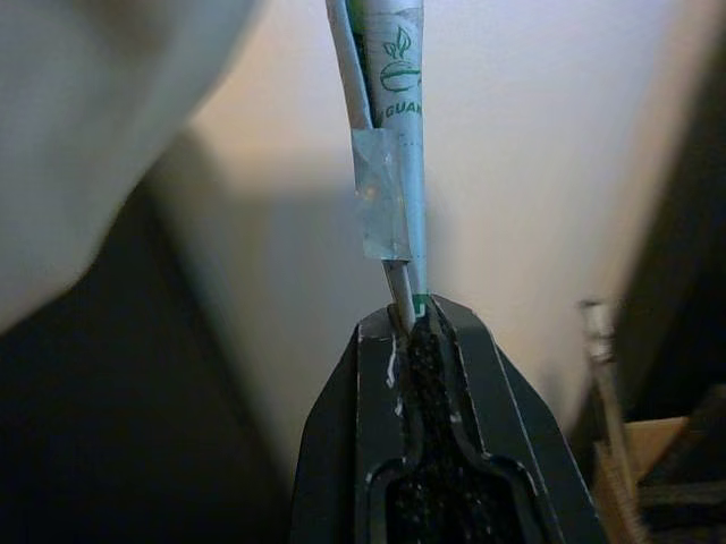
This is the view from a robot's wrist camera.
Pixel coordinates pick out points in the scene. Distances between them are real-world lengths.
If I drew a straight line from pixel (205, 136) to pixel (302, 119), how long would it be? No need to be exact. 0.07 metres.
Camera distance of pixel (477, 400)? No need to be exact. 0.07 metres.
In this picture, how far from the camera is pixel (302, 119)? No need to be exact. 0.31 metres.
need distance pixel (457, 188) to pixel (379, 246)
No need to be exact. 0.30 metres.
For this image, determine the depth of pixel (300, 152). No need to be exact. 0.33 metres.
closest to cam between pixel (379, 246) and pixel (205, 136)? Pixel (379, 246).
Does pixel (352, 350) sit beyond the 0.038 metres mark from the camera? Yes.
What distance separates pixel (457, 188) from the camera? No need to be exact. 0.37 metres.
